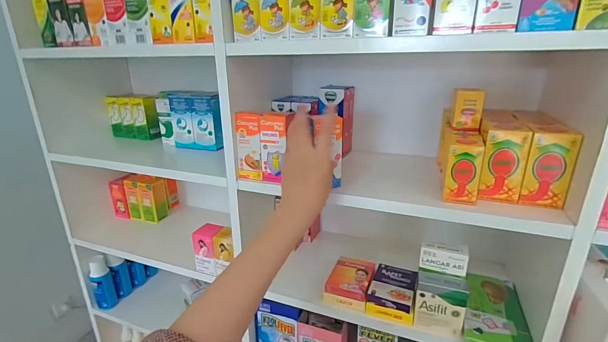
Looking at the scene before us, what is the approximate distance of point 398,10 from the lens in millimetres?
399

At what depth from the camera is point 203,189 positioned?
1.014 meters

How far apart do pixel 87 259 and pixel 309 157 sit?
0.723 metres

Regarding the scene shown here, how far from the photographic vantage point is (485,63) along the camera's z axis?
1.883 feet

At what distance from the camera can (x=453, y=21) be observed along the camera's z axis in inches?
14.94

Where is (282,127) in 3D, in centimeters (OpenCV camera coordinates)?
(-3.3, -6.7, 49.9)

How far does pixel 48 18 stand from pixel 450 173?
0.776m

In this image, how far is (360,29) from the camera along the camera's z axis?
424mm

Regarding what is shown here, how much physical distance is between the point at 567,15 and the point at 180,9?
50.9cm

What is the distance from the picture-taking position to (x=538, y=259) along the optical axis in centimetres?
60.1

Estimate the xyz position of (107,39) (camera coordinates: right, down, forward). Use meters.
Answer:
(-0.362, -0.242, 0.586)

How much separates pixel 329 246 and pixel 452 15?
51.2 cm

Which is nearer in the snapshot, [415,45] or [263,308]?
[415,45]

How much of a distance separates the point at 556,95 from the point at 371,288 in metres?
0.459

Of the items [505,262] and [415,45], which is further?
[505,262]

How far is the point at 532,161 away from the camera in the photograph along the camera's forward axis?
417 mm

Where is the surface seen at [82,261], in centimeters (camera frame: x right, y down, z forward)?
(-56.4, 23.0, 81.0)

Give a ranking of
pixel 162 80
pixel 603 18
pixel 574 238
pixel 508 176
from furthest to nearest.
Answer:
pixel 162 80 > pixel 508 176 > pixel 574 238 > pixel 603 18

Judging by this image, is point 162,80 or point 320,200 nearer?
point 320,200

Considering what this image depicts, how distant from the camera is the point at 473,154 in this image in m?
0.418

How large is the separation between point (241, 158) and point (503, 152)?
390 mm

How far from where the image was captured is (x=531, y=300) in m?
0.613

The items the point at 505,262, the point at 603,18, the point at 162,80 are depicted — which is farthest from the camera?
the point at 162,80
